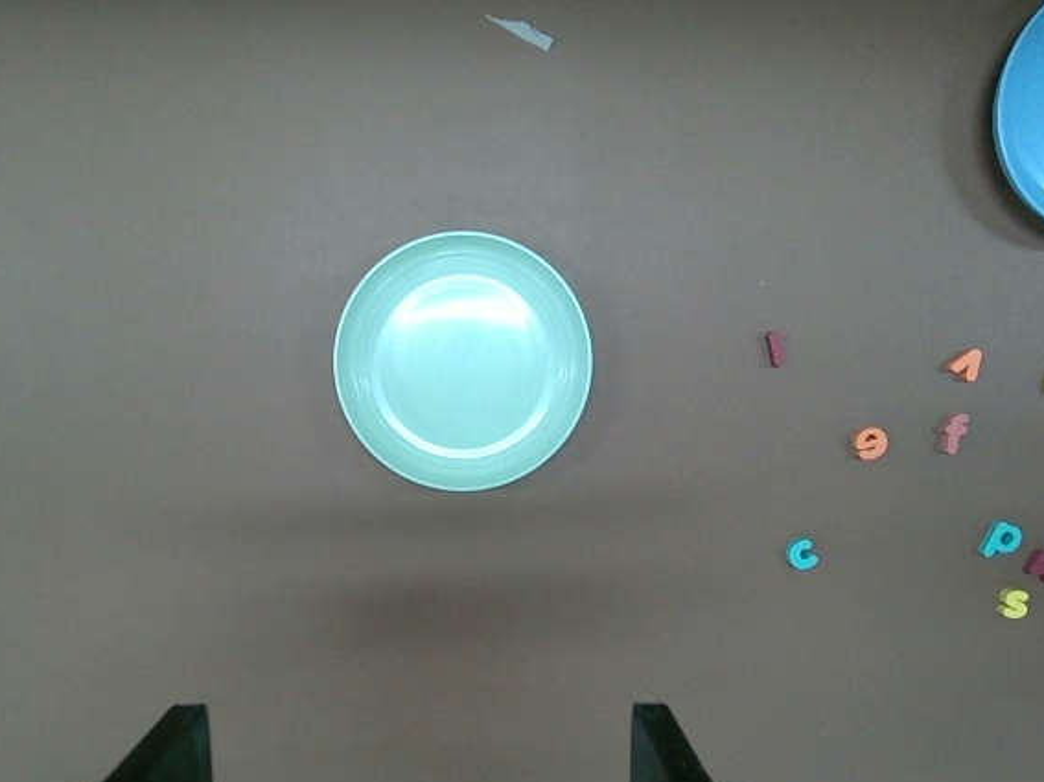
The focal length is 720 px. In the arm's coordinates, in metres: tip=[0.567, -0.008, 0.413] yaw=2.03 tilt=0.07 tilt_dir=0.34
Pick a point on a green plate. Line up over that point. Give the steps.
Green plate: at (464, 350)
Going straight down, the gripper lands at: (459, 446)
Gap right in the image ≈ 0.005 m
Gap up in the image ≈ 0.076 m
Image right, in the arm's axes = (cos(yaw), sin(yaw)) = (cos(2.03), sin(2.03)) = (-0.443, 0.896)
Image up, in the arm's axes = (-sin(yaw), cos(yaw)) = (-0.896, -0.443)
Move = gap right * image right + gap up * image up = 0.005 * (-0.443, 0.896) + 0.076 * (-0.896, -0.443) = (-0.070, -0.029) m
New position = tip + move = (0.567, -0.008) + (-0.070, -0.029) = (0.497, -0.037) m
Length of the move = sqrt((-0.070)^2 + (-0.029)^2) = 0.076 m
Lined up to begin with (within 0.02 m)? 0.076 >= 0.02, so no
